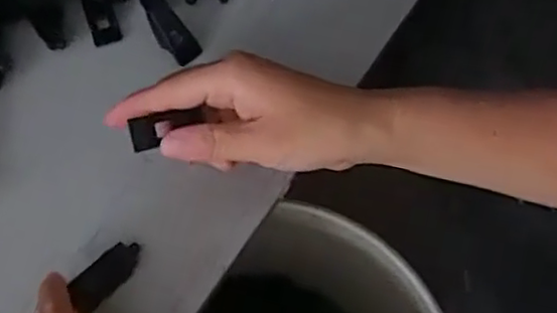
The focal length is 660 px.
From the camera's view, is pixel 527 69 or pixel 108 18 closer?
pixel 108 18

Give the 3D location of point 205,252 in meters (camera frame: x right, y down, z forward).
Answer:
(-0.041, 0.054, 0.367)

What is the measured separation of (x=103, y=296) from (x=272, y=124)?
0.131 metres

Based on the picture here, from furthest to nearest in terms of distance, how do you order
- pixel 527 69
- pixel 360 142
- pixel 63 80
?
pixel 527 69 > pixel 63 80 > pixel 360 142

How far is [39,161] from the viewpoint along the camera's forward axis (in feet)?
1.240

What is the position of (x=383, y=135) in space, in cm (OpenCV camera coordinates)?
(5.3, -1.1, 34.4)

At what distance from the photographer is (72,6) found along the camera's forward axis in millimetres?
413

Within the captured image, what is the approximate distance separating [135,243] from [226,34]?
0.486 ft

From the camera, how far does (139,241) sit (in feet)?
1.196

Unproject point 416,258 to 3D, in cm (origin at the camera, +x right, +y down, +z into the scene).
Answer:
(11.5, 8.6, 57.0)

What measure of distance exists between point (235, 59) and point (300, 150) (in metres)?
0.057

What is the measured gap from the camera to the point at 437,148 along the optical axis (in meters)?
0.356

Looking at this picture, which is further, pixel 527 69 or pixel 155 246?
pixel 527 69

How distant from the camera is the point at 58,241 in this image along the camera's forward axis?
364 mm

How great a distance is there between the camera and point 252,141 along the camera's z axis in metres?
0.336

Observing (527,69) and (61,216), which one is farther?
(527,69)

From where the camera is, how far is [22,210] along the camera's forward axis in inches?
14.45

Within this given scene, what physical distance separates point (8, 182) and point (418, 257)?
0.346 meters

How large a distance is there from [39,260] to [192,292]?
0.293 ft

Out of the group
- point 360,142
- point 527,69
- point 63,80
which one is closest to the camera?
point 360,142

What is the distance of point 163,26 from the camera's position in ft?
1.324

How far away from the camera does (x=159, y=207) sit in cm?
36.9

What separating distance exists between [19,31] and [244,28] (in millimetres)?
144
